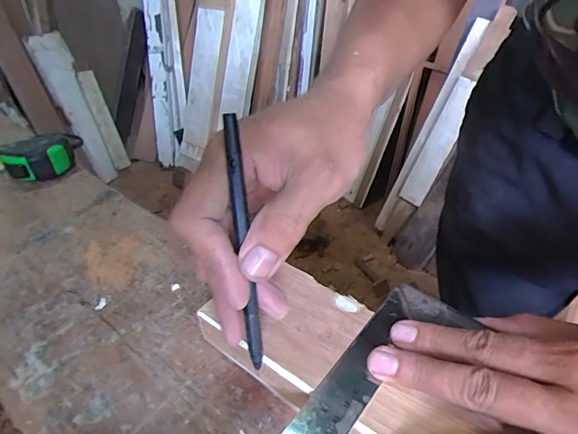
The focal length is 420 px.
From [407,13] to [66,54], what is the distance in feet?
6.290

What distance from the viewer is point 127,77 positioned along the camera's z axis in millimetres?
2097

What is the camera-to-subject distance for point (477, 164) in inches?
18.94

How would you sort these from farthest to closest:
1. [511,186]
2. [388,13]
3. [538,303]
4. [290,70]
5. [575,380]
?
[290,70], [538,303], [511,186], [388,13], [575,380]

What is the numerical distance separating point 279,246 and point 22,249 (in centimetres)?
35.4

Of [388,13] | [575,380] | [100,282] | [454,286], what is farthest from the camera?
[454,286]

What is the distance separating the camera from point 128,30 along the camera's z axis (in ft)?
6.966

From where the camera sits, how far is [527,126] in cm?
41.8

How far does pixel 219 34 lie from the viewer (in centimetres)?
160.5

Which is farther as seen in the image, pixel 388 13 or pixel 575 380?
pixel 388 13

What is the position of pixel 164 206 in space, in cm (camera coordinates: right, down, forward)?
(-56.3, -4.6, 188.7)

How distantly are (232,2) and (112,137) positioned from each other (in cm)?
86.4

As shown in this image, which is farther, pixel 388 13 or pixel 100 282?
pixel 100 282

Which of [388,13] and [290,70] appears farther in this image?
[290,70]

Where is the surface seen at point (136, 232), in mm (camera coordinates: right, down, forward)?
(-162, 17, 445)

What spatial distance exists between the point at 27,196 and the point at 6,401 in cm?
27.4

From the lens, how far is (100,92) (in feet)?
6.565

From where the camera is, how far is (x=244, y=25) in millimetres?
1529

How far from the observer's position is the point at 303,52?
5.257 feet

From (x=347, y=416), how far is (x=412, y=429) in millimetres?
33

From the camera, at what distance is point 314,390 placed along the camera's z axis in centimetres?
23.4

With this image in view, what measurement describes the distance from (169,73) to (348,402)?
1.886 metres

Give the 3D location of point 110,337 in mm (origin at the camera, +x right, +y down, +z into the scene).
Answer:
(-147, 99, 345)
